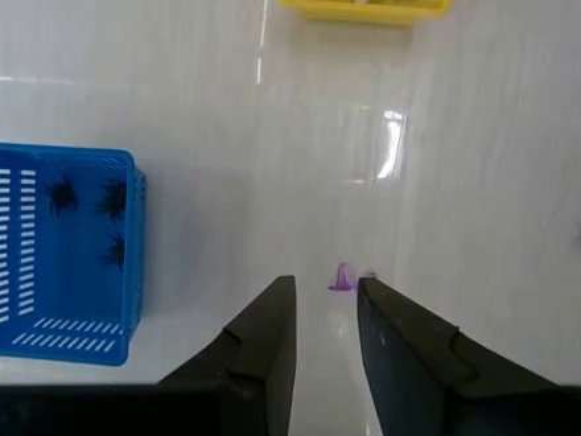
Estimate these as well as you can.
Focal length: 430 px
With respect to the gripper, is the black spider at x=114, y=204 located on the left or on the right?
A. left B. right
A.
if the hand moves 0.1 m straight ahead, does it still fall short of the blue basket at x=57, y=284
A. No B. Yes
B.
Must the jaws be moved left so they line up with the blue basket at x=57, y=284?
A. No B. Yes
B.
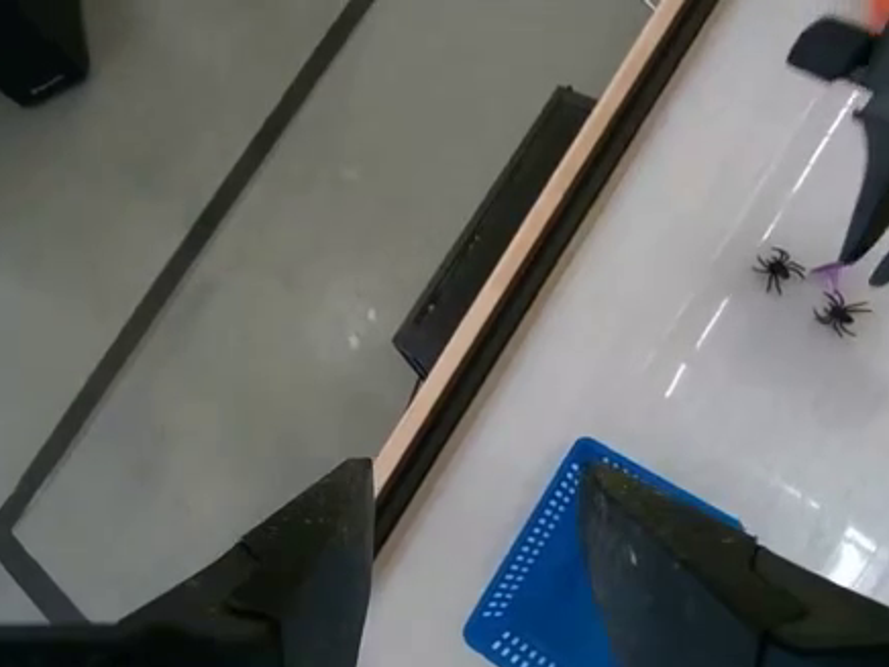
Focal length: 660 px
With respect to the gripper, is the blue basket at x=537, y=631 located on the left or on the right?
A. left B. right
B.
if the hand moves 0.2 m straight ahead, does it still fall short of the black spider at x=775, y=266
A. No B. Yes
B.
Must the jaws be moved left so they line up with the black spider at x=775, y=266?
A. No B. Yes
A.
